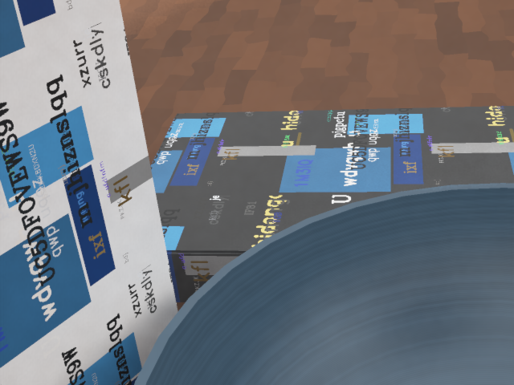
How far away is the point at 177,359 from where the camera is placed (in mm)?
218

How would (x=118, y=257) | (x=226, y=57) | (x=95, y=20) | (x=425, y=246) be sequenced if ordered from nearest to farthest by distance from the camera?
(x=95, y=20), (x=118, y=257), (x=425, y=246), (x=226, y=57)

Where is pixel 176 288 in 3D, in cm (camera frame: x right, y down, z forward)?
(-3.3, 3.9, 32.8)

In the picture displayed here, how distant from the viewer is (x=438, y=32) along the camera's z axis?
558 mm

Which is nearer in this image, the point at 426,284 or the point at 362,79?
the point at 426,284

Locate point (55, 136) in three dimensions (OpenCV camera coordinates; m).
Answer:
(-0.047, -0.013, 0.187)

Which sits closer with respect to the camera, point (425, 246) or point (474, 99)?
point (425, 246)

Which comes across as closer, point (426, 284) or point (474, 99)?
point (426, 284)

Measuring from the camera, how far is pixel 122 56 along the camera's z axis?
19.6cm

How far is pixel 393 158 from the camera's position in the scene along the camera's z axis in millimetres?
364

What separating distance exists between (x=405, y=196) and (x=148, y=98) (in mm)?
280

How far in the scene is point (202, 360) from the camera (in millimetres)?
228

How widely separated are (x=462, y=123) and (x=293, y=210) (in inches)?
4.17

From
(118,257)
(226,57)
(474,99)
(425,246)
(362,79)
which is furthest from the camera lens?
(226,57)

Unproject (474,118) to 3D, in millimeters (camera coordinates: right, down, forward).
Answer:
(105, -36, 390)

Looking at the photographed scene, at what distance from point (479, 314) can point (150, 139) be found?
0.245m

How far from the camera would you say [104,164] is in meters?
0.201

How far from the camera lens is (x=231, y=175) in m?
0.365

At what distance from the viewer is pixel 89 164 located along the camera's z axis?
19.7cm

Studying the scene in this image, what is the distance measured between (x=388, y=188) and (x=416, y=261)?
78mm

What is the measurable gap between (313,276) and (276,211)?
7.9 centimetres

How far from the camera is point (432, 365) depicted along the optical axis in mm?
266

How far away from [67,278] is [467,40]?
40.8 cm
